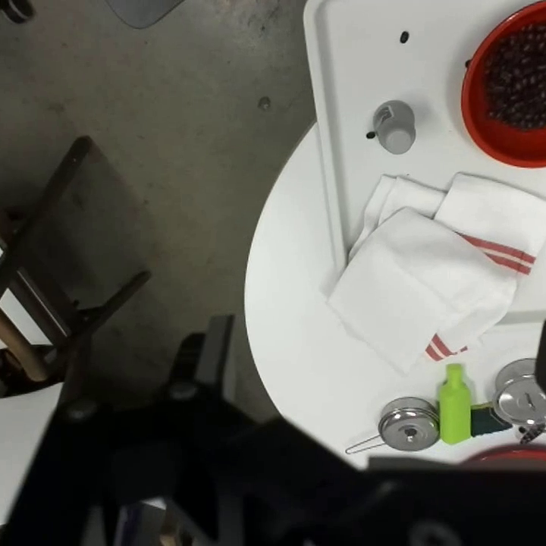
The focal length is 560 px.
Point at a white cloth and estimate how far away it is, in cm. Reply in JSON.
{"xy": [446, 249], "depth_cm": 64.3}
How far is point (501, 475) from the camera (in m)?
0.10
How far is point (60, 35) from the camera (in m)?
1.35
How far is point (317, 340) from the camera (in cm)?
82.7
